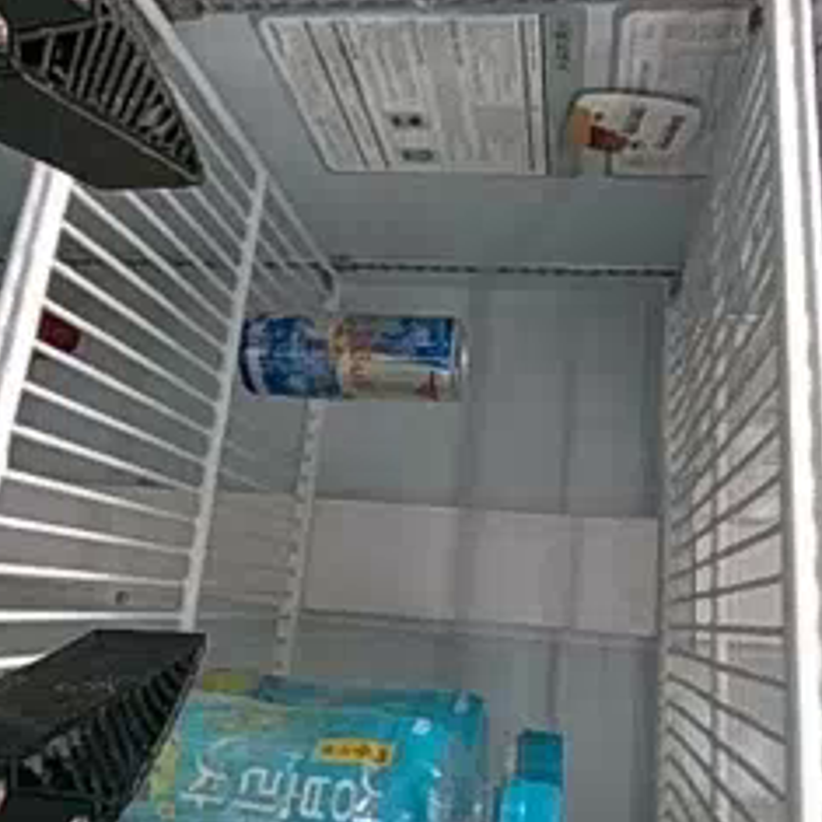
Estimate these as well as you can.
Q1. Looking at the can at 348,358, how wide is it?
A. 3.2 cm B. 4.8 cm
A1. B

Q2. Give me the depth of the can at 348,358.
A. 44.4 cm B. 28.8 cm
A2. A

